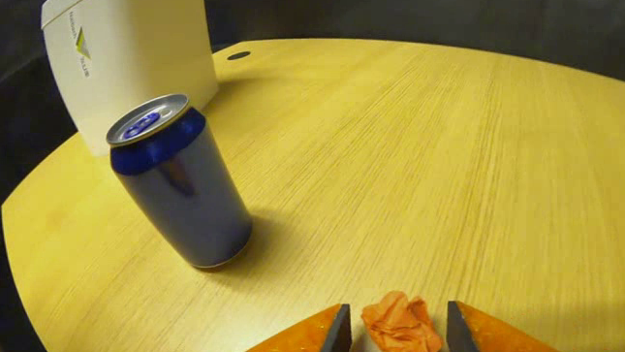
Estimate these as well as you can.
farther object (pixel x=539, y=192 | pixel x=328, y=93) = pixel x=328, y=93
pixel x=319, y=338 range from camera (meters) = 0.110
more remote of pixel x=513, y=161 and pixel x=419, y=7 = pixel x=419, y=7
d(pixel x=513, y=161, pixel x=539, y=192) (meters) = 0.047
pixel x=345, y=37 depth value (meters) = 0.667
